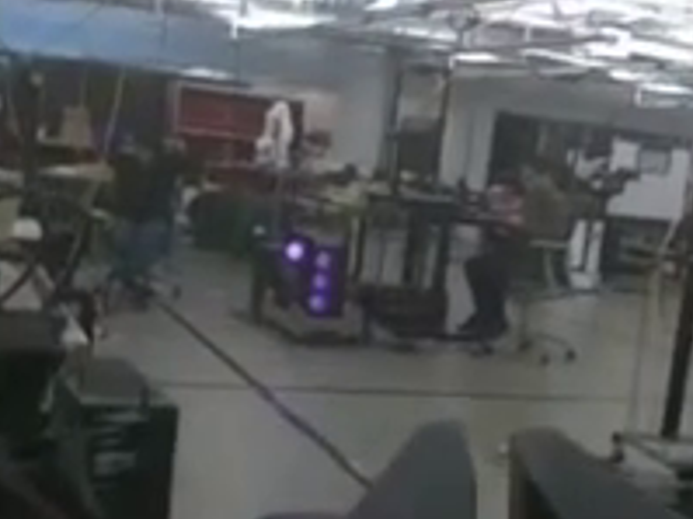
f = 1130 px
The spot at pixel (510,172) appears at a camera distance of 18.2 feet.
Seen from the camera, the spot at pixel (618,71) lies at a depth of 18.0 feet.
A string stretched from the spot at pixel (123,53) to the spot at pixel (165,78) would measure 0.7 feet.
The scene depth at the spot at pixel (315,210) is 17.9 feet.
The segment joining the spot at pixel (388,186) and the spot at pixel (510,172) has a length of 2.0 feet.
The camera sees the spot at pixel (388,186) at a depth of 18.1 feet.
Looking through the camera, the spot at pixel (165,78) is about 17.4 feet away.
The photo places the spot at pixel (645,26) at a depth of 17.9 feet.
